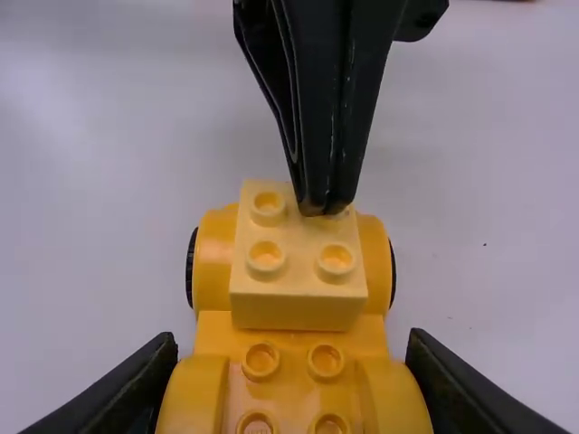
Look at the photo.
The camera sees the yellow car at (x=294, y=390) at a depth of 0.085 meters.
The distance between the lens and the pale block at (x=298, y=305) is 0.086 meters.
The range from the camera to pixel (x=272, y=254) is 0.089 meters.
Depth comparison of pixel (x=548, y=45) and pixel (x=367, y=345): the farther is pixel (x=548, y=45).
The pale block at (x=298, y=305) and the yellow car at (x=294, y=390) sit about 0.020 meters from each other.
The range offset of pixel (x=507, y=384) beyond pixel (x=308, y=45) is 0.037 meters.
The range from the camera to pixel (x=442, y=155) is 0.184 meters.
